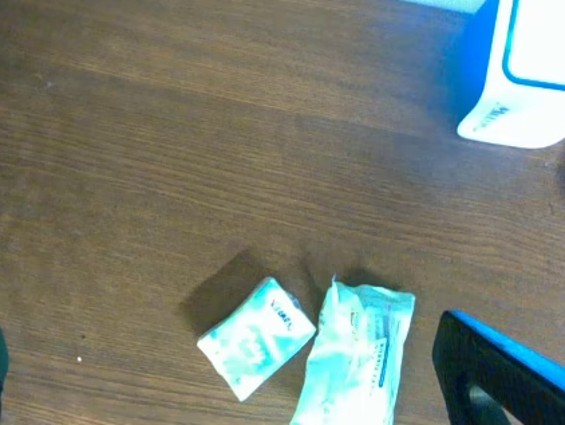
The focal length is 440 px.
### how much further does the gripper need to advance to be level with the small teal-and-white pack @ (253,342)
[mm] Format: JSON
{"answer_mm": 163}

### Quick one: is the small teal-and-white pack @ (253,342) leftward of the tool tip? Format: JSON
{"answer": false}

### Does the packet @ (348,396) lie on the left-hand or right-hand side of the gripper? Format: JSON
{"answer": "right"}

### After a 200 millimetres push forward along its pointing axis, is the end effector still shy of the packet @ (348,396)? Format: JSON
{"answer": false}

